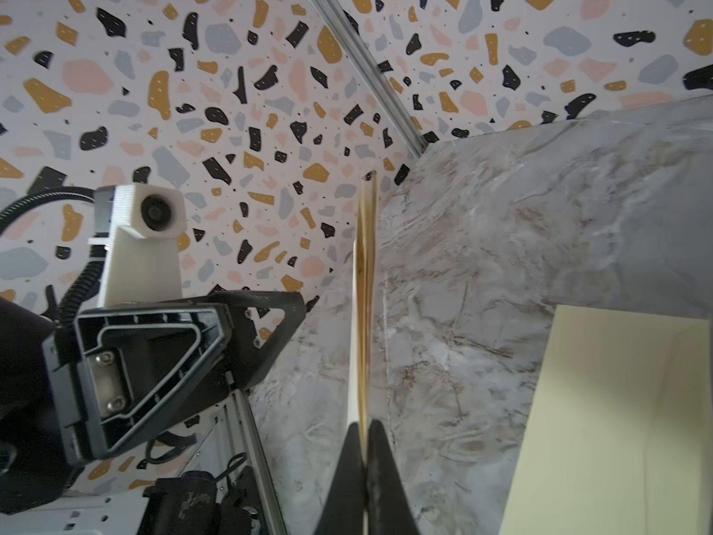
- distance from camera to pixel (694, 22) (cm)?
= 32.9
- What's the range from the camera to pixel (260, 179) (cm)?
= 65.5
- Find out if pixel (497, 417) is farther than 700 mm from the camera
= No
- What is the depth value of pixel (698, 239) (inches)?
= 10.7
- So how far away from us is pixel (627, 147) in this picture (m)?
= 0.376
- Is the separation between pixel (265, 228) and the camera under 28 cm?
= No
